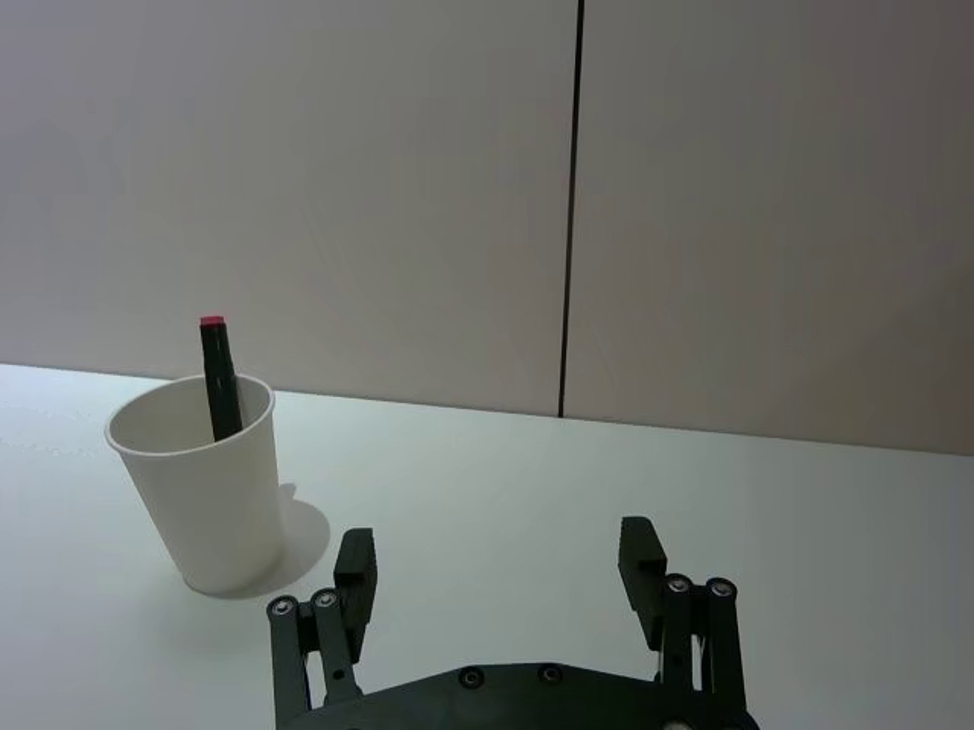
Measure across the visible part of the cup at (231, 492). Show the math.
Physical size ≈ 13.4 cm
Edge pixels: (171, 382), (273, 567)
Size in the image = √((273 − 171)² + (567 − 382)²) = 211 px
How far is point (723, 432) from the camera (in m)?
0.527
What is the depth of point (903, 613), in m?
0.366
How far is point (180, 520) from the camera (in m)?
0.329
